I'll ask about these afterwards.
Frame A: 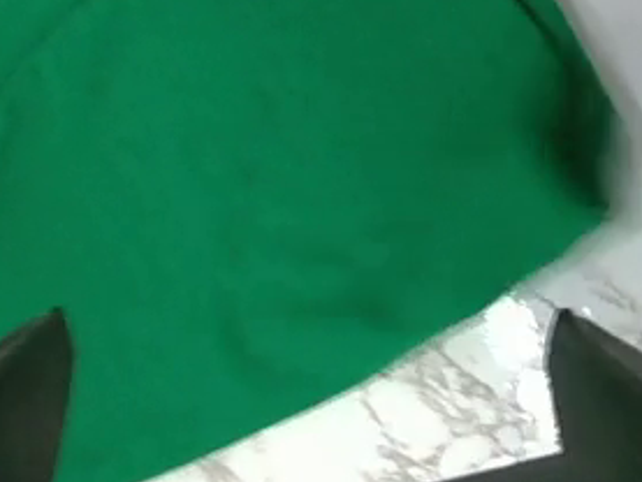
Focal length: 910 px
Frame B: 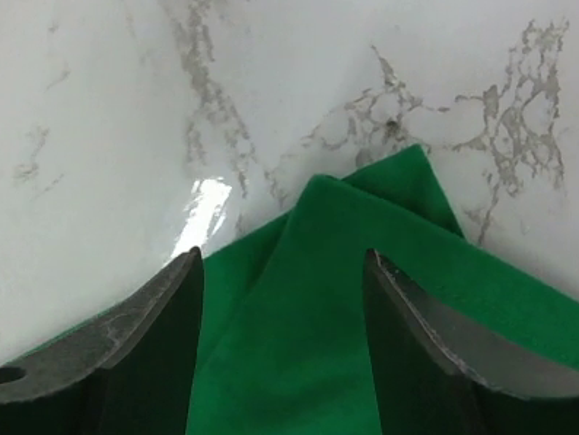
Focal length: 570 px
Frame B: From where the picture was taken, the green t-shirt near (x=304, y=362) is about 7 inches away.
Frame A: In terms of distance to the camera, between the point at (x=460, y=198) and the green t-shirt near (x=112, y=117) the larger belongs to the green t-shirt near (x=112, y=117).
